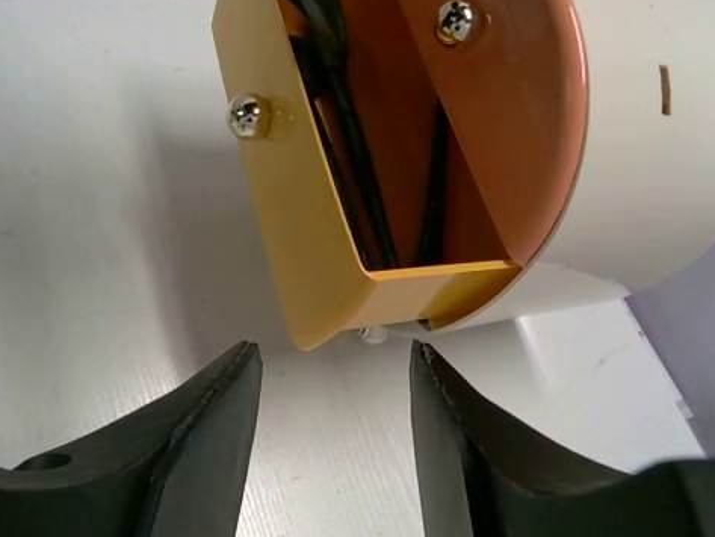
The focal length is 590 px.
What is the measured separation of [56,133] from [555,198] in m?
0.33

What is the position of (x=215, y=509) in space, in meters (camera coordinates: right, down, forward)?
(-0.025, 0.043, 0.104)

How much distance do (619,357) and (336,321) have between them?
14.67 inches

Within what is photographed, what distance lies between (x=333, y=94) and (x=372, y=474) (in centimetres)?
23.5

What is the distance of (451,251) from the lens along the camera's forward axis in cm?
34.5

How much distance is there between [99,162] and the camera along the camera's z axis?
40.3cm

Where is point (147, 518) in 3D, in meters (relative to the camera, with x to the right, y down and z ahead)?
(-0.026, 0.030, 0.071)

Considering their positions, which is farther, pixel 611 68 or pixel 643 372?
pixel 643 372

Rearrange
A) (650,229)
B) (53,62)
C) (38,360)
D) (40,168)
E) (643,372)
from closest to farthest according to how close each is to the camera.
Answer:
1. (650,229)
2. (38,360)
3. (40,168)
4. (53,62)
5. (643,372)

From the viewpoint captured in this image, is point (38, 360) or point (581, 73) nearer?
point (581, 73)

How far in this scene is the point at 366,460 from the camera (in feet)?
1.26

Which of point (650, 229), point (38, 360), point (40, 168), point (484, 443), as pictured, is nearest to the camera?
point (484, 443)

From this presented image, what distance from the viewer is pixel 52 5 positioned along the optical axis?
17.65 inches

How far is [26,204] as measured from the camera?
36.8cm

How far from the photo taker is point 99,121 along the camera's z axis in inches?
16.45

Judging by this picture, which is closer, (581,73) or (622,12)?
(581,73)

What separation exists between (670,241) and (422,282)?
0.531ft

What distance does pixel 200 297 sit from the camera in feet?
1.27

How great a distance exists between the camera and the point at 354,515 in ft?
1.19

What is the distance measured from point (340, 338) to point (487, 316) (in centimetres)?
12.7

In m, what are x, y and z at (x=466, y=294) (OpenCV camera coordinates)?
(0.054, 0.013, 0.293)

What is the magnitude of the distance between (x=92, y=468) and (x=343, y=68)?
10.71 inches

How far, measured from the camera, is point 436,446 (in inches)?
4.12
